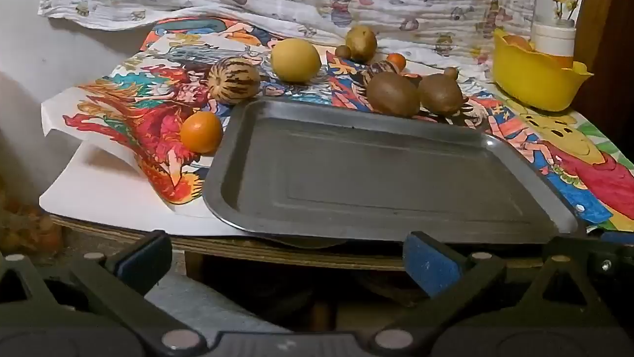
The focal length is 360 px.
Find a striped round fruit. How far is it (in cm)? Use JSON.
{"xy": [233, 78], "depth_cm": 34.3}
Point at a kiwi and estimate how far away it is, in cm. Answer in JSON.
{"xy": [391, 94], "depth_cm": 38.5}
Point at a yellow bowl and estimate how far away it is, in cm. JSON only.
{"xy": [533, 78], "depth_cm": 50.0}
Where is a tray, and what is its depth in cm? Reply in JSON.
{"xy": [299, 169], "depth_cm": 28.8}
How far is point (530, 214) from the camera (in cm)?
26.8
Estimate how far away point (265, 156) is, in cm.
29.8
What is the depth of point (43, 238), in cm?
82.8
